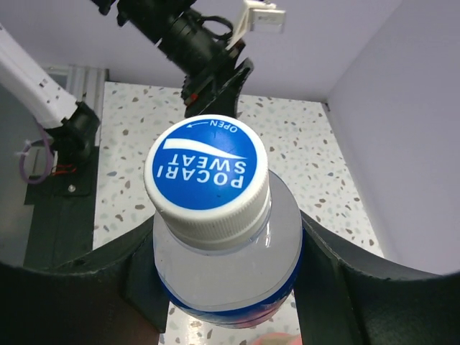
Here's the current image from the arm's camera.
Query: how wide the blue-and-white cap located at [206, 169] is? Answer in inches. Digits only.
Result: 1.1
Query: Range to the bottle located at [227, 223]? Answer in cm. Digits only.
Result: 6.3
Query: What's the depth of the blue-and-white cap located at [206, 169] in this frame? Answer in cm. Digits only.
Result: 6.4
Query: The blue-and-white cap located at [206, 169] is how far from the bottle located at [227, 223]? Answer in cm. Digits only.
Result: 1.3
